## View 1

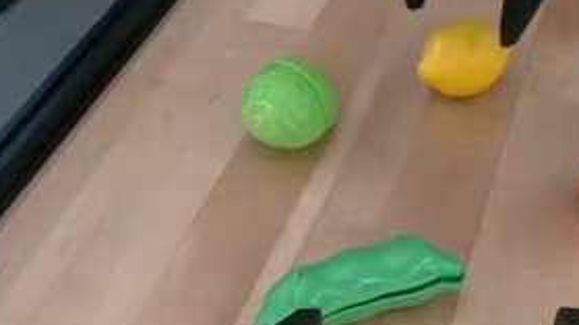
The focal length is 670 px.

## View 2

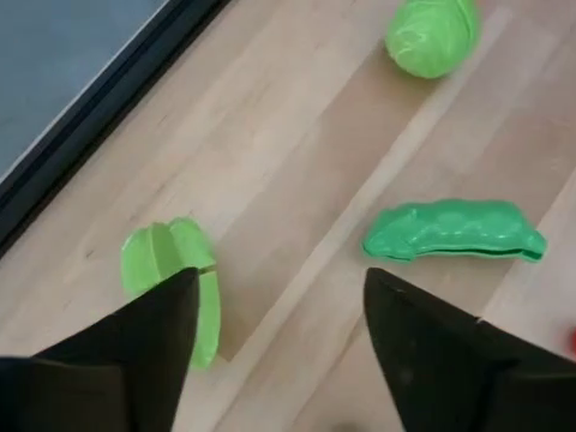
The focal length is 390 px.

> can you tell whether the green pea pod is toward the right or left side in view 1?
right
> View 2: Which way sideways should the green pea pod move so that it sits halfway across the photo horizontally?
left
